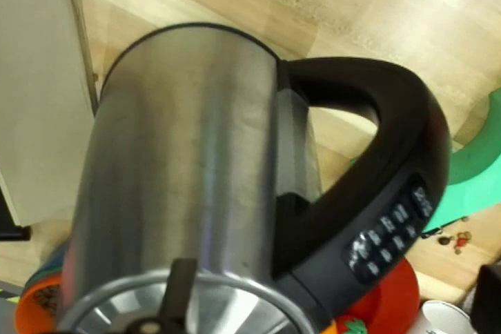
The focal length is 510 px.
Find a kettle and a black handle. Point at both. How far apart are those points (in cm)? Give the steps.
Kettle: pixel (199, 188), depth ≈ 22.0 cm
Black handle: pixel (393, 184), depth ≈ 20.8 cm
Offset in the image plane ≈ 8.0 cm
Depth offset = 22.0 − 20.8 = 1.2 cm
Straight-line distance = √(offset in the image plane² + depth offset²) = √(8.0² + 1.2²) = 8.1 cm
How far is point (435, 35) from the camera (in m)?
0.353
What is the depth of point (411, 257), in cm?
49.3
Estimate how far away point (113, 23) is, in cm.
34.1
